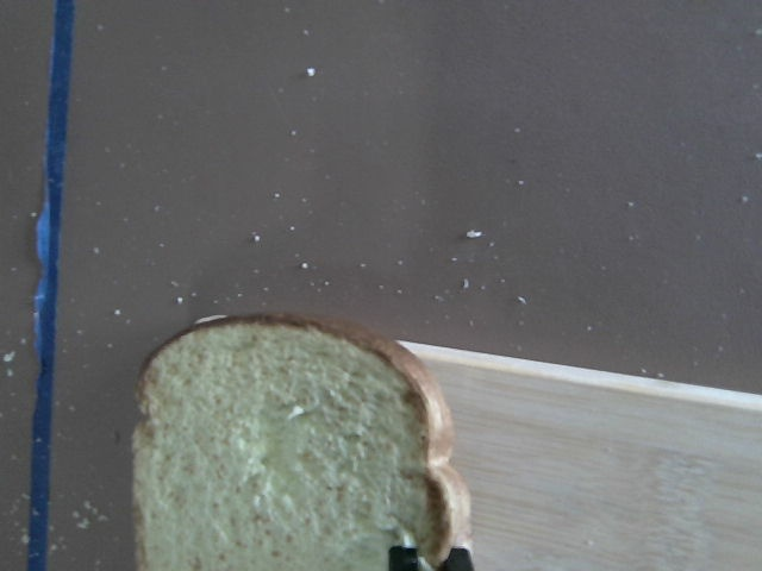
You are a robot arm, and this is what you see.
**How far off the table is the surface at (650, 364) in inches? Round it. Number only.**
0

